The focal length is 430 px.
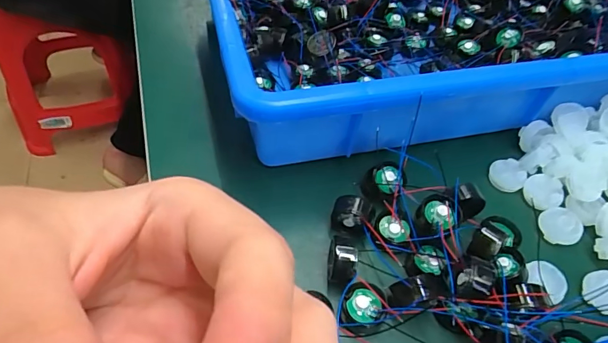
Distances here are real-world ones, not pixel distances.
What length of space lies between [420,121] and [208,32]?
0.643 ft

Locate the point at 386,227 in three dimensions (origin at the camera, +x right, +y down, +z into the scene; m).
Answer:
(0.042, 0.029, 0.219)

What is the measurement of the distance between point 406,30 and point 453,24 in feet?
0.18

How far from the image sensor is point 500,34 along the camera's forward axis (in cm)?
30.2

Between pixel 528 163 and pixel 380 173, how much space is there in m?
0.09

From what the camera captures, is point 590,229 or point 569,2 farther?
point 569,2

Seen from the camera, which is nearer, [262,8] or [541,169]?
[541,169]

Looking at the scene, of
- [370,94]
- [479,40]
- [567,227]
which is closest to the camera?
[370,94]

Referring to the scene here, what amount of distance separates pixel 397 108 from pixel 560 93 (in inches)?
4.38

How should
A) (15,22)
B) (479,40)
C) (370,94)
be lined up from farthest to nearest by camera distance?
(15,22)
(479,40)
(370,94)

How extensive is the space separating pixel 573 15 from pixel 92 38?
37.25 inches

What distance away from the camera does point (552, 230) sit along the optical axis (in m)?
0.23

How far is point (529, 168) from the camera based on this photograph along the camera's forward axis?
25.3 centimetres

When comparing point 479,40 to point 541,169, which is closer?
point 541,169

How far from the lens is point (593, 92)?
266 millimetres

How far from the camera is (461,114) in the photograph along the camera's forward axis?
0.25 metres

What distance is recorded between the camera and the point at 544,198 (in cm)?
24.1

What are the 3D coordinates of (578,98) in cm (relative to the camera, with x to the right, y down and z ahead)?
(17.2, -4.6, 26.6)

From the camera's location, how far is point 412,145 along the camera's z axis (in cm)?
27.2

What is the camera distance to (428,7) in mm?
368

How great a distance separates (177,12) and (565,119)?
297 mm

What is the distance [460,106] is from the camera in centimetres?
23.6

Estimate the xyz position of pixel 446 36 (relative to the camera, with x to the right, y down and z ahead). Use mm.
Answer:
(114, -109, 343)
